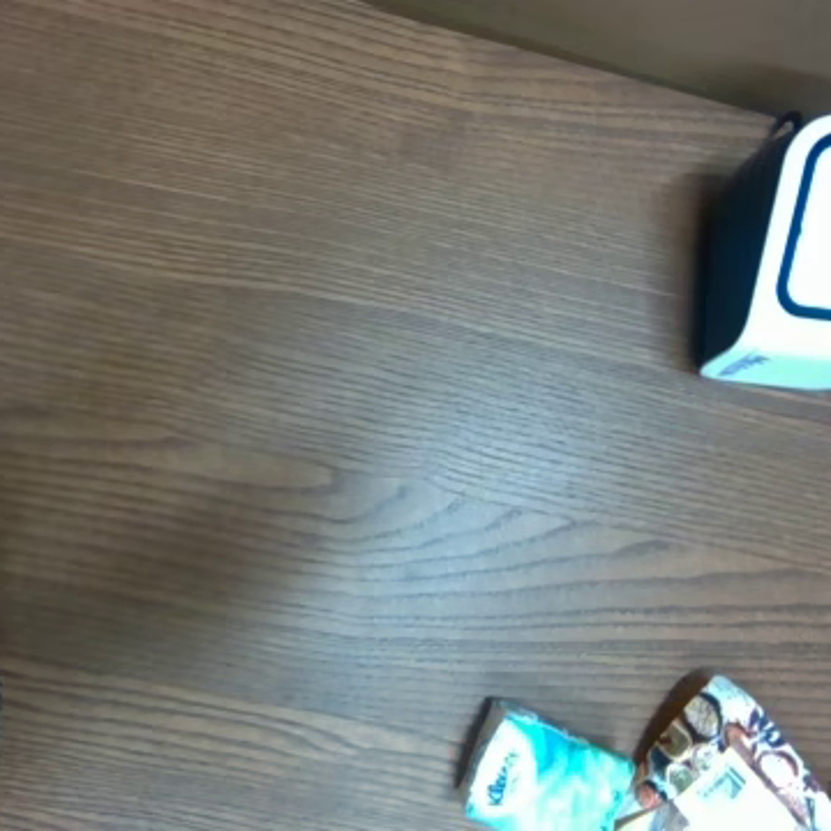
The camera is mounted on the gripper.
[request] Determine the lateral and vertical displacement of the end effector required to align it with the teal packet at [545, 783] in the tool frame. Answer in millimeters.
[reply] 82 millimeters to the right and 246 millimeters down
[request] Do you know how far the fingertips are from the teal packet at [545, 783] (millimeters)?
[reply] 313 millimeters
